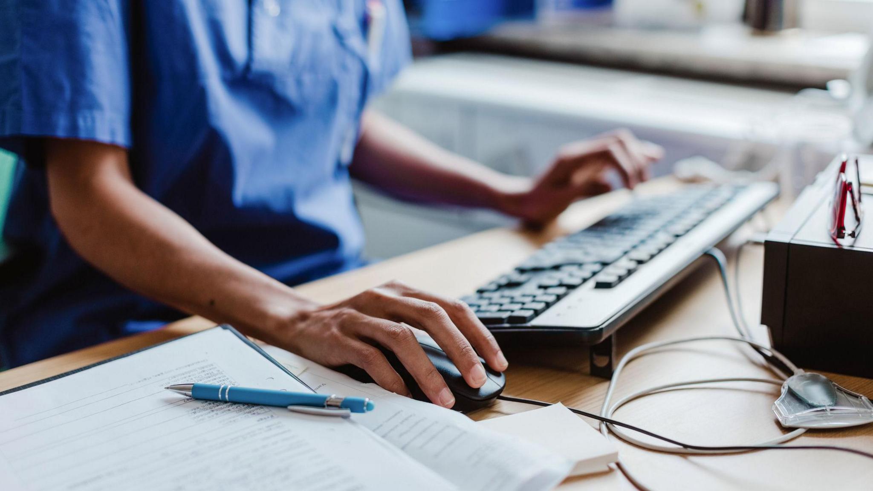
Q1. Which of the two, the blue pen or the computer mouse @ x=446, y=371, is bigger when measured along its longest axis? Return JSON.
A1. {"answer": "blue pen"}

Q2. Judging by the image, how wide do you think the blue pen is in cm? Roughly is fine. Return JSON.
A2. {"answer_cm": 1}

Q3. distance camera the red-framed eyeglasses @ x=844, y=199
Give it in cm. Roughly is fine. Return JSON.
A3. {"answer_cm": 97}

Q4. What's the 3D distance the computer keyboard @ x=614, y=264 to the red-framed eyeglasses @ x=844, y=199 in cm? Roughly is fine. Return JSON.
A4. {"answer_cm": 21}

